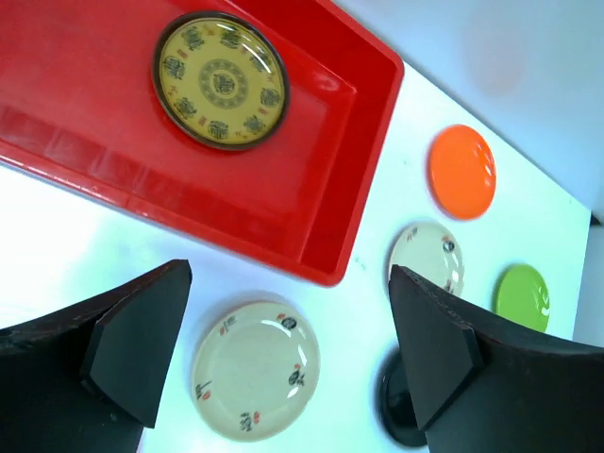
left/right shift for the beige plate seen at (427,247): Right 19.0 cm
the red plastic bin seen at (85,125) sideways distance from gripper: Left 20.1 cm
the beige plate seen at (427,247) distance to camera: 55.1 cm
